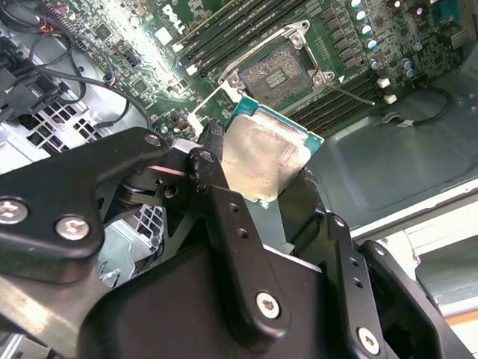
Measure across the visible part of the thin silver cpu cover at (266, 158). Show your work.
True span ≈ 4.1 cm
Edge pixels: (225, 134), (296, 175)
Span in pixels = √((296 - 225)² + (175 - 134)²) = 82 px
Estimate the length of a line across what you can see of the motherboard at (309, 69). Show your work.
True span ≈ 33.9 cm
Edge pixels: (115, 69), (451, 69)
Span in pixels = 451 - 115 = 336 px
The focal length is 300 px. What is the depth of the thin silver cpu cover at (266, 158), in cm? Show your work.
Depth = focal length · true span / span in pixels = 300 · 4.1 / 82 = 15.0 cm
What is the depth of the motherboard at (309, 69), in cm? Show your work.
Depth = focal length · true span / span in pixels = 300 · 33.9 / 336 = 30.3 cm
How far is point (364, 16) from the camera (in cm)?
26.5
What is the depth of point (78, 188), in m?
0.070
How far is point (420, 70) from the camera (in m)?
0.294
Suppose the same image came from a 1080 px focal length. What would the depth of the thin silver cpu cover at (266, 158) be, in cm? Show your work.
Depth = focal length · true span / span in pixels = 1080 · 4.1 / 82 = 54.0 cm
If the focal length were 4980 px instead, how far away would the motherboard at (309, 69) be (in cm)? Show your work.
Depth = focal length · true span / span in pixels = 4980 · 33.9 / 336 = 502.4 cm
